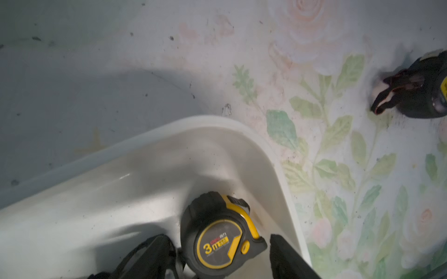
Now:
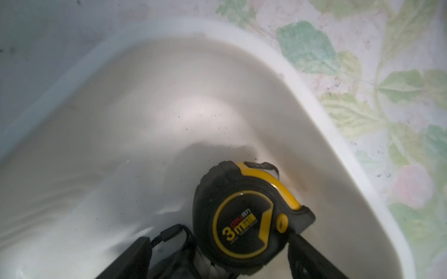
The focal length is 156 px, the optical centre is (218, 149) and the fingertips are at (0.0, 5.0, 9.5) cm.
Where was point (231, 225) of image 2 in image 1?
[210, 242]
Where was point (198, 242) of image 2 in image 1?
[184, 251]
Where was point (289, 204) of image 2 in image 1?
[252, 234]
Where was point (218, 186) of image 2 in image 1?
[208, 212]
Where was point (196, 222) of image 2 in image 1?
[184, 235]
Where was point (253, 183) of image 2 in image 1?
[232, 215]
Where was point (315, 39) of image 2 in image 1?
[287, 124]
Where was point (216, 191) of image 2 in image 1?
[206, 216]
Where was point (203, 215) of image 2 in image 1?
[192, 231]
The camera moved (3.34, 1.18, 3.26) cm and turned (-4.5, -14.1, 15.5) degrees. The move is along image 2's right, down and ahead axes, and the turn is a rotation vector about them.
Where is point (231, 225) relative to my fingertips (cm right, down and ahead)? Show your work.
Match in image 1: (210, 242)
Lens distortion: small
Without the rotation = (210, 242) rotated by (4.5, 14.1, -15.5) degrees = (272, 223)
Disparity in x = 272 − 231 = 41 px
Pixels from centre = 272 − 218 = 54 px
Depth = (focal length × move right − pixels from centre × move ahead) ÷ disparity = (156 × 3.34 − 54 × 3.26) ÷ 41 = (521.04 − 176.04) ÷ 41 = 345 ÷ 41 = 8.4 cm
Right of the camera ≈ 0.7 cm
Down from the camera ≈ 3.8 cm
Offset = (right, down, depth) − fingertips = (0.7, 3.8, 8.4) − (0.0, 5.0, 9.5) = (0.7, -1.2, -1.1) cm
Between the fingers? maybe
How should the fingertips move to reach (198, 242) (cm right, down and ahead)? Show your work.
Match in image 1: (184, 251)
Lens distortion: small
Without the rotation = (184, 251) rotated by (4.5, 14.1, -15.5) degrees = (249, 234)
Disparity in x = 249 − 198 = 51 px
Pixels from centre = 249 − 218 = 31 px
Depth = (focal length × move right − pixels from centre × move ahead) ÷ disparity = (156 × 3.34 − 31 × 3.26) ÷ 51 = (521.04 − 101.06) ÷ 51 = 419.98 ÷ 51 = 8.2 cm
Right of the camera ≈ -1.0 cm
Down from the camera ≈ 4.6 cm
Offset = (right, down, depth) − fingertips = (-1.0, 4.6, 8.2) − (0.0, 5.0, 9.5) = (-1.0, -0.4, -1.3) cm
Between the fingers? maybe
